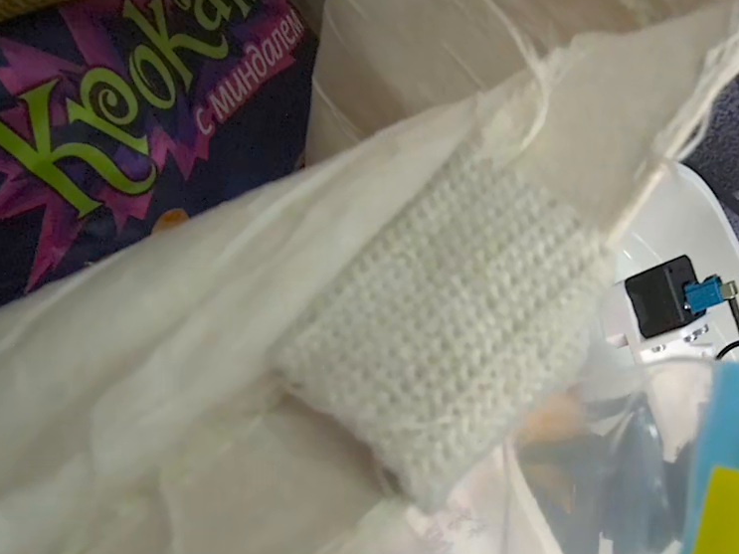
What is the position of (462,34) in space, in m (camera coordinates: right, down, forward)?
(0.021, -0.046, 0.146)

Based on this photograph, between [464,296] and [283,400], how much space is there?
0.025 m

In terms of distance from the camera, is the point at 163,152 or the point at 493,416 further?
the point at 163,152

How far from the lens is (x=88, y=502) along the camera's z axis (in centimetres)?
8.2

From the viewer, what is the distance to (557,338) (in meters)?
0.079

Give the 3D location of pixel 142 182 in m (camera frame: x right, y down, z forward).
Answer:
(-0.070, -0.026, 0.247)

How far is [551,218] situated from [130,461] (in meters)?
0.058

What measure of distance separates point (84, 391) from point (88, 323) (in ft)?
0.042

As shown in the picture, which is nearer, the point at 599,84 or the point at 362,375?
the point at 362,375

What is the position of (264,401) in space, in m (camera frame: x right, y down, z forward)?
(-0.012, 0.014, 0.084)

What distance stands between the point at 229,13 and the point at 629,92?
197 mm

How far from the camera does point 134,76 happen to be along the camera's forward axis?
242 millimetres

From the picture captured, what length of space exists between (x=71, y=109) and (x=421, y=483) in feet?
0.638

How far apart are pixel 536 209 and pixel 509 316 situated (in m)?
0.016

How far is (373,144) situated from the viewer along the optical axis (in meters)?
0.109

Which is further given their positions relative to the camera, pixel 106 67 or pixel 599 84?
pixel 106 67

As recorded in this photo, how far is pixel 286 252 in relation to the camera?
9.8 cm

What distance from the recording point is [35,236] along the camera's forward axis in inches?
9.54

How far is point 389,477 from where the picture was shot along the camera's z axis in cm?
7.3

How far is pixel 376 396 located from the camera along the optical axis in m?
0.075

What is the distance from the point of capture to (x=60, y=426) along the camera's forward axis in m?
0.091

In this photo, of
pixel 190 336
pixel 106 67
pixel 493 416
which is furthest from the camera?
pixel 106 67

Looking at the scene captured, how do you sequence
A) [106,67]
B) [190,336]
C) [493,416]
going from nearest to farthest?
[493,416], [190,336], [106,67]
